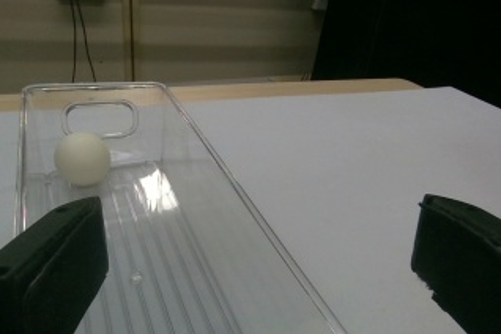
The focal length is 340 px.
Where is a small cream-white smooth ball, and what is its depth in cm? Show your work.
Pixel: (82, 152)
Edge pixels: (54, 159), (109, 159)
Size in the image = 109 - 54 = 55 px
True size ≈ 4.0 cm
Depth = focal length · true size / size in the image = 340 · 4.0 / 55 = 24.7 cm
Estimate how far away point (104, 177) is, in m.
0.276
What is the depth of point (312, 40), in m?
1.775
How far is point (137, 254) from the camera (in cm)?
22.4
